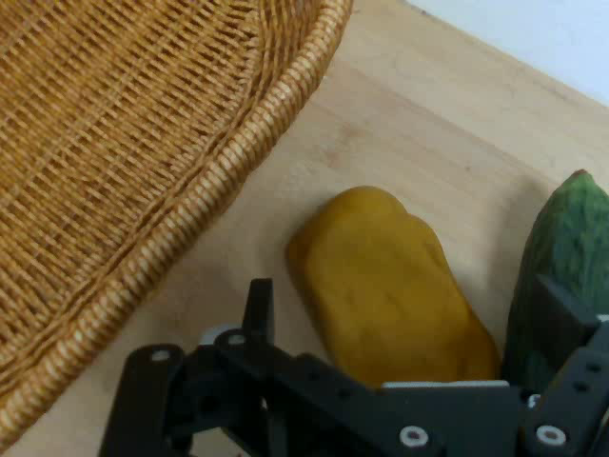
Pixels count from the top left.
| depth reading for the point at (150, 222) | 23.7 centimetres. |
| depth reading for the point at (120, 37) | 27.2 centimetres. |
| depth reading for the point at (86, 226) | 24.4 centimetres. |
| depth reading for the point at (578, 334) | 14.6 centimetres. |
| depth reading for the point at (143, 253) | 16.4 centimetres. |
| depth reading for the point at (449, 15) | 27.6 centimetres. |
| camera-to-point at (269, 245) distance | 24.4 centimetres. |
